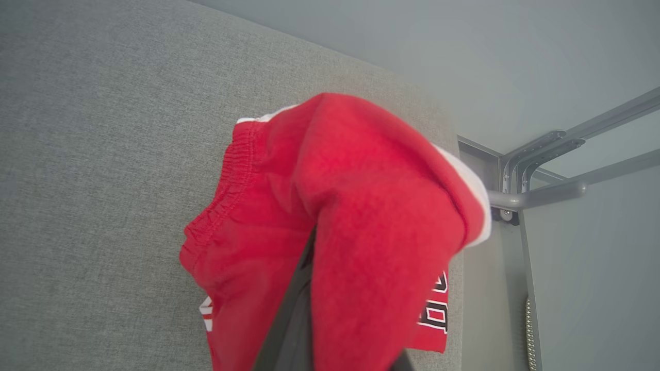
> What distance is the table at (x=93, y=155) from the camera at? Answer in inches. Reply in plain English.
Measured from the camera, the table at (x=93, y=155) is 7.3 in away.
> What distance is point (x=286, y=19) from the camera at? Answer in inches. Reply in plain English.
Measured from the camera, point (x=286, y=19) is 19.7 in away.
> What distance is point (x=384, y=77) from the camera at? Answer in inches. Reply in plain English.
Measured from the camera, point (x=384, y=77) is 12.7 in away.
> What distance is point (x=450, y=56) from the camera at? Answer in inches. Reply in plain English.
Measured from the camera, point (x=450, y=56) is 20.3 in away.
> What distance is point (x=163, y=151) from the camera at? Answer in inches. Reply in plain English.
Measured from the camera, point (x=163, y=151) is 8.0 in away.
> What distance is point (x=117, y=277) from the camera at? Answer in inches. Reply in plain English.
Measured from the camera, point (x=117, y=277) is 6.8 in away.
